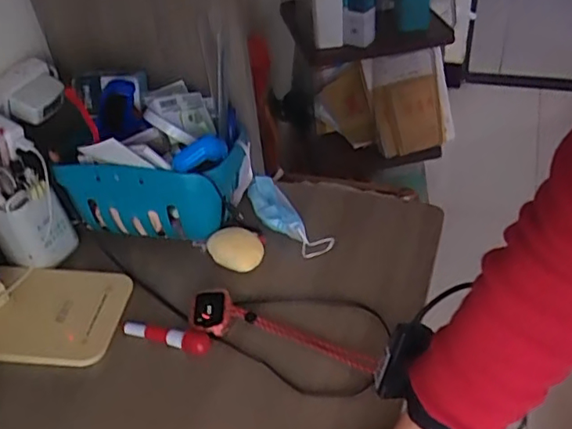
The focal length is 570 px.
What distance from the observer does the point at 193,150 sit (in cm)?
64.4

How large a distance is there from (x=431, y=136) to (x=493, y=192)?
3.382 feet

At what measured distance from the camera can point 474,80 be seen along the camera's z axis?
2491 mm

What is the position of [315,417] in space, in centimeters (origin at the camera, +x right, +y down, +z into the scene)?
(2.9, 19.9, 56.1)

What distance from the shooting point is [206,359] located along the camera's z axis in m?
0.62

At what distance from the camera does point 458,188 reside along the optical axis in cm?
251.8

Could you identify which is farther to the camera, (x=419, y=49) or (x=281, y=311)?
(x=419, y=49)

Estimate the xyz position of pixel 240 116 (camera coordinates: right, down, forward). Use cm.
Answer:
(-6.1, -13.1, 76.5)

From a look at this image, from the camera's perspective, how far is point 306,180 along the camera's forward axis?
4.641 feet

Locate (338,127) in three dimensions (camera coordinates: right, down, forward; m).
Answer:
(0.146, -0.243, 1.595)

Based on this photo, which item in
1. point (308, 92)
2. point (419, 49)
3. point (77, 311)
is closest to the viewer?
point (77, 311)

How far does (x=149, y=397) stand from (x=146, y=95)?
0.38 meters

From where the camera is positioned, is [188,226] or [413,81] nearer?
[188,226]

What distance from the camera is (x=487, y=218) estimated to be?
2.47 metres

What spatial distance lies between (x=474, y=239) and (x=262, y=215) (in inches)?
75.17

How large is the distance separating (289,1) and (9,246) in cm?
102.7

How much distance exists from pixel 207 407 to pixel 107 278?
0.22 meters

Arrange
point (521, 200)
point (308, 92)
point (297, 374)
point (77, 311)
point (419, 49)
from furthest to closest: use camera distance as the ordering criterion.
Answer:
point (521, 200) > point (308, 92) > point (419, 49) > point (77, 311) > point (297, 374)

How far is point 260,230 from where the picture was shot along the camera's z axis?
767 mm

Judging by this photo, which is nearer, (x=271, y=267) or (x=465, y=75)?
(x=271, y=267)

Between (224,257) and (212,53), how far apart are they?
0.26 meters

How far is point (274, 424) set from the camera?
558 millimetres

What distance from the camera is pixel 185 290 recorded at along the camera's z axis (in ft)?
2.33
